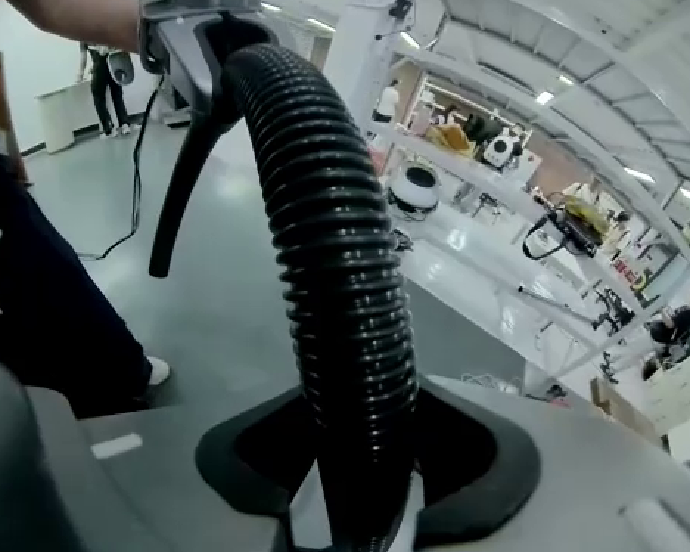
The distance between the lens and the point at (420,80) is 46.8 inches.
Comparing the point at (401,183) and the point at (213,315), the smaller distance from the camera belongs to the point at (213,315).
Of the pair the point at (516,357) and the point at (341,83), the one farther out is the point at (516,357).
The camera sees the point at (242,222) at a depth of 53.7 inches.
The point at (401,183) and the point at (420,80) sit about 34.5 inches from each other.
